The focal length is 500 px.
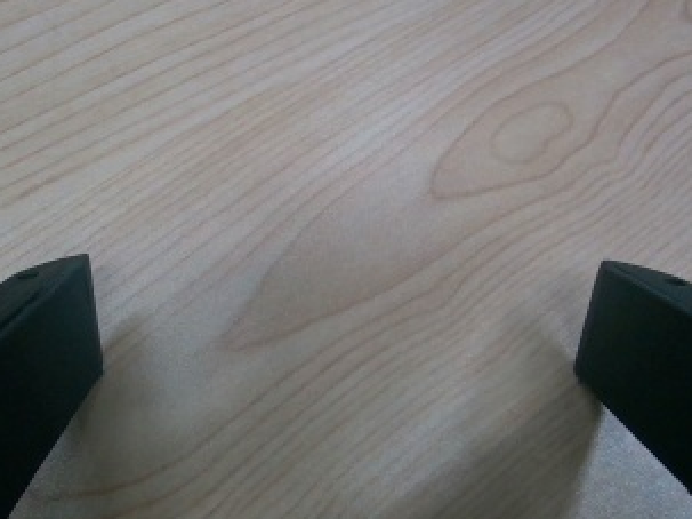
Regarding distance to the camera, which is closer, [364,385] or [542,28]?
[364,385]

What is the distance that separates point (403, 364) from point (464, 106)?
2.66 inches

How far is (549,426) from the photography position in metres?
0.096

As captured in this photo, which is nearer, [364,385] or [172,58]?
[364,385]

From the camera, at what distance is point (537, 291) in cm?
10.8

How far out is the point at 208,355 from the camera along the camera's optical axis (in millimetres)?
95

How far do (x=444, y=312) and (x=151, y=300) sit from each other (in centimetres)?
6.0

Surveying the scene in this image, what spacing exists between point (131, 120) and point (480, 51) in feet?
0.302

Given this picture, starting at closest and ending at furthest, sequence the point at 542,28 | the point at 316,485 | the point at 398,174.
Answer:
the point at 316,485 < the point at 398,174 < the point at 542,28

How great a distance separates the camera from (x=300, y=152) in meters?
0.117

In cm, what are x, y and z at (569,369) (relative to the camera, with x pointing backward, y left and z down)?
(-10.2, -4.3, 2.1)

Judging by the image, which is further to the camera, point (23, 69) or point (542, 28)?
point (542, 28)

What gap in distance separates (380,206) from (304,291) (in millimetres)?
26

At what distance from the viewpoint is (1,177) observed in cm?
10.6

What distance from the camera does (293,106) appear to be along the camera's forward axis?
12.2 cm

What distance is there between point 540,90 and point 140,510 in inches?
5.13

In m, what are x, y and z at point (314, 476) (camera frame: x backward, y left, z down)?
(-0.088, 0.006, 0.039)

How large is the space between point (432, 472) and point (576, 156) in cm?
8.0

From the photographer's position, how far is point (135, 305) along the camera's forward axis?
0.319 ft

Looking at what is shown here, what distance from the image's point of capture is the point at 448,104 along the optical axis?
0.127m

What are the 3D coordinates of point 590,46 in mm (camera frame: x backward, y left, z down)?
(-139, -65, -57)

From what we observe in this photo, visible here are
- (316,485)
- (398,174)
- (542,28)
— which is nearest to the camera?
(316,485)

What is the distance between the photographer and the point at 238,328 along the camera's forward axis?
0.321 feet
